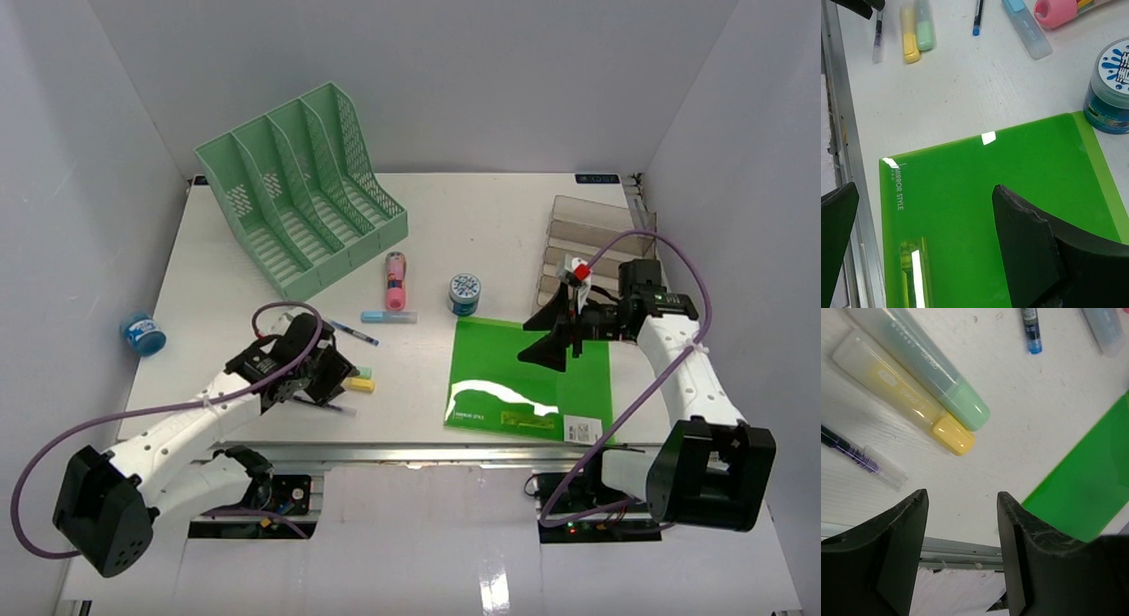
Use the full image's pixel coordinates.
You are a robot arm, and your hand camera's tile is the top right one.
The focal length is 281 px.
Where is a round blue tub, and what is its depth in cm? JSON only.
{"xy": [1128, 70], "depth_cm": 23.6}
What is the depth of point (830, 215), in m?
0.112
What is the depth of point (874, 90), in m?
0.419
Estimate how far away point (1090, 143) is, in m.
0.293
